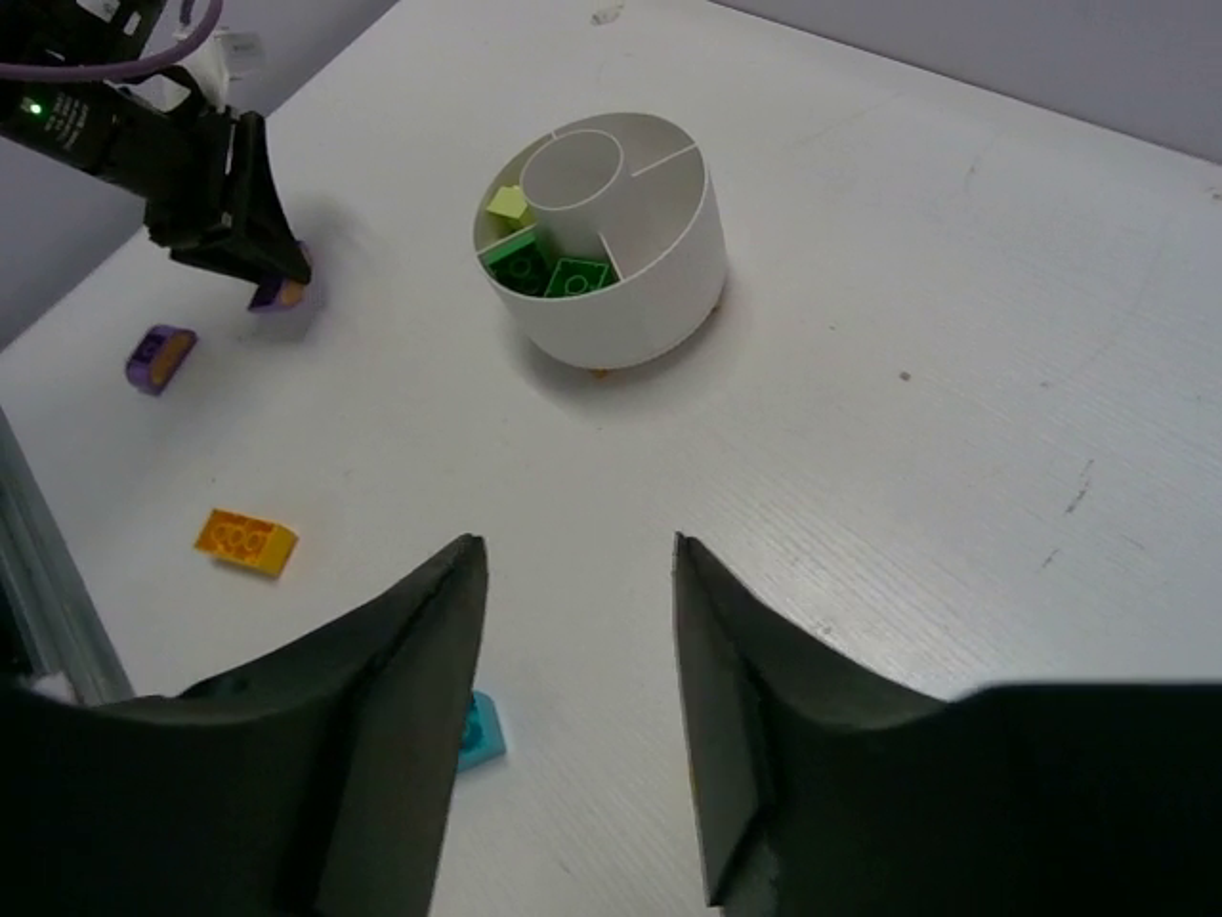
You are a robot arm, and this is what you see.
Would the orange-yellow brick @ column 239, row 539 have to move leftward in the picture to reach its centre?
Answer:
No.
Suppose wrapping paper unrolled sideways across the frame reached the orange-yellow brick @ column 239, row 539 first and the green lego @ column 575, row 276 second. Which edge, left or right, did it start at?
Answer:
Left.
